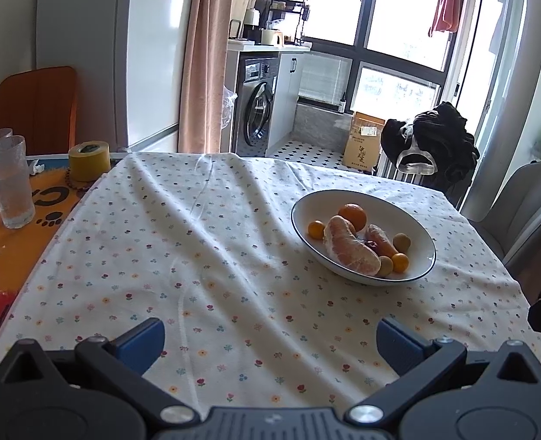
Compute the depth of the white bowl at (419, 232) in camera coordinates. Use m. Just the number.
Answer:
0.45
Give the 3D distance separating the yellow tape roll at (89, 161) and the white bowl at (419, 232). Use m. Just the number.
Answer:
0.56
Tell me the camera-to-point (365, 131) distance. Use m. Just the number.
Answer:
2.50
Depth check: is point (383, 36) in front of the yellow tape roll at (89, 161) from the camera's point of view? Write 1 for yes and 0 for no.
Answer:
0
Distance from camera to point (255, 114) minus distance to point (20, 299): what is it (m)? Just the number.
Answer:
1.72
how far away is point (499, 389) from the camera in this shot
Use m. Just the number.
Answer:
0.05
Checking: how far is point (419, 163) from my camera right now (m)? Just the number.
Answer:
1.27
